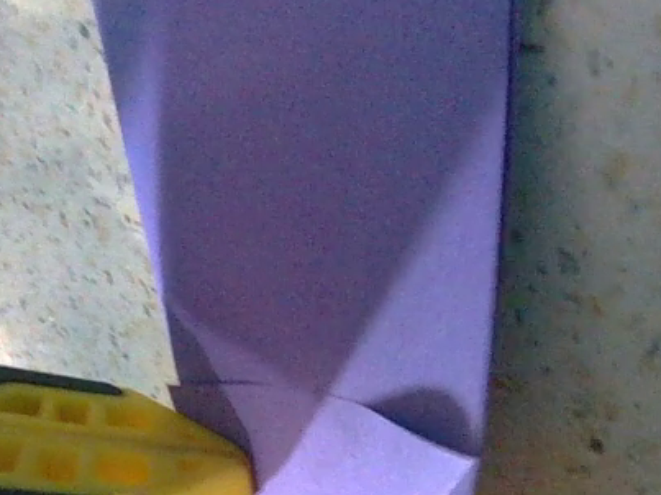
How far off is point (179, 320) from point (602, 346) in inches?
3.69

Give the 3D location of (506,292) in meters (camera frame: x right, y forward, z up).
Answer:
(0.025, 0.095, -0.007)

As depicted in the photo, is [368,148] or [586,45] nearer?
[586,45]

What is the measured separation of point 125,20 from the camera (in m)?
0.141

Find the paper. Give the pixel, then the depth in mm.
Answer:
[328, 135], 111 mm

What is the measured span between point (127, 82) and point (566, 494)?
0.395ft

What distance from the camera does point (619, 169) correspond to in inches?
3.26

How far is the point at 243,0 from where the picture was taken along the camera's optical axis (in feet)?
0.386

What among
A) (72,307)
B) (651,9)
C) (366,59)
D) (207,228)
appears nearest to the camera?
(651,9)

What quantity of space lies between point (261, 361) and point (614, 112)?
0.264ft

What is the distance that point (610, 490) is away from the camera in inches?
3.53

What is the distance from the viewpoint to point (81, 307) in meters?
0.179

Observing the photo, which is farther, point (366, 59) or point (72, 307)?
point (72, 307)

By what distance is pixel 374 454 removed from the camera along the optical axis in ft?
0.376

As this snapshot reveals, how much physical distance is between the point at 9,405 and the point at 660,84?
132mm

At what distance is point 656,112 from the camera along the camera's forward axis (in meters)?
0.079

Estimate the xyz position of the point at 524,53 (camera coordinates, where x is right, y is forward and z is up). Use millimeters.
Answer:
(25, 88, 25)

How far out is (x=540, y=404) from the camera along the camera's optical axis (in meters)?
0.094
